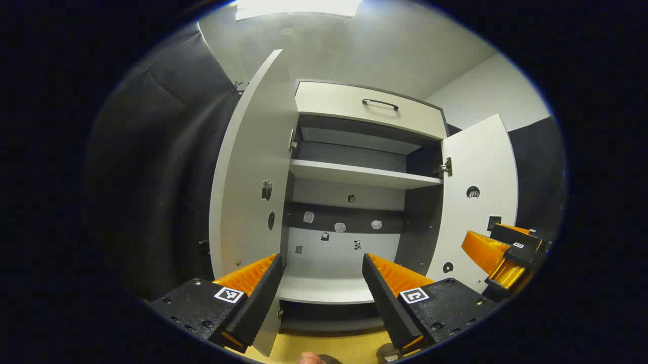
Give me the range from the camera to the bottom shelf near (x=324, y=290). Measure in m.
Answer: around 0.461 m
What depth does the camera see the dark handle near (x=380, y=104) at in m?
Answer: around 0.429 m
How much distance separates the camera from the point at (x=281, y=292) in m?
Answer: around 0.404 m
depth of the point at (x=422, y=258)
Measure in m.
Answer: around 0.453 m
